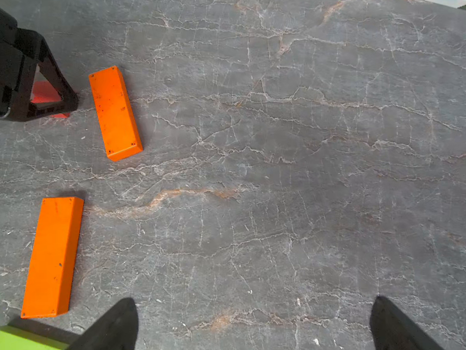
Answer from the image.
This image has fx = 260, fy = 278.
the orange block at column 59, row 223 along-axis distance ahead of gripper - 0.121 m
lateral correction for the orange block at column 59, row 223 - left
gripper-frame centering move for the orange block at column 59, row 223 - left by 0.172 m, then down by 0.053 m
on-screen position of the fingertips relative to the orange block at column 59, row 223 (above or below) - below
